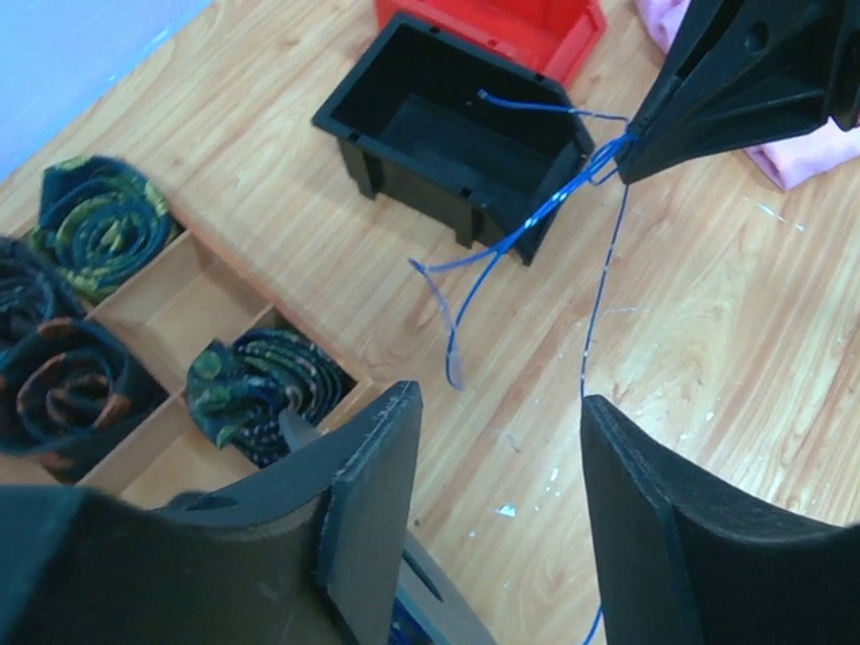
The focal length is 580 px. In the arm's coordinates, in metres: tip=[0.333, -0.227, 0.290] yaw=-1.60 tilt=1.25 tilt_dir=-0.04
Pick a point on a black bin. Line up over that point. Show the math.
Black bin: pixel (469, 160)
Spot straight below the gripper: (493, 498)
Error right in the picture ≈ -0.026 m
Error up in the picture ≈ 0.273 m
Picture right, in the arm's axes = (cos(yaw), sin(yaw)) = (cos(-1.60), sin(-1.60)) = (-0.029, -1.000)
Picture up, in the arm's axes = (-sin(yaw), cos(yaw)) = (1.000, -0.029)
Move = error right · picture right + error up · picture up = -0.026 · (-0.029, -1.000) + 0.273 · (1.000, -0.029) = (0.274, 0.018) m
New position = tip + move = (0.333, -0.227) + (0.274, 0.018) = (0.607, -0.209) m
Length of the move = √(0.274² + 0.018²) = 0.275 m
Lined up to begin with (within 0.02 m)? 0.275 ≥ 0.02, so no
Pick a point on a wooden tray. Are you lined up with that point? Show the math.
Wooden tray: pixel (188, 303)
Spot straight below the gripper: (493, 498)
Error right in the picture ≈ -0.233 m
Error up in the picture ≈ 0.136 m
Picture right, in the arm's axes = (cos(yaw), sin(yaw)) = (cos(-1.60), sin(-1.60)) = (-0.029, -1.000)
Picture up, in the arm's axes = (-sin(yaw), cos(yaw)) = (1.000, -0.029)
Move = error right · picture right + error up · picture up = -0.233 · (-0.029, -1.000) + 0.136 · (1.000, -0.029) = (0.143, 0.229) m
New position = tip + move = (0.333, -0.227) + (0.143, 0.229) = (0.476, 0.002) m
Length of the move = √(0.143² + 0.229²) = 0.270 m
Lined up (within 0.02 m)? 0.270 ≥ 0.02, so no
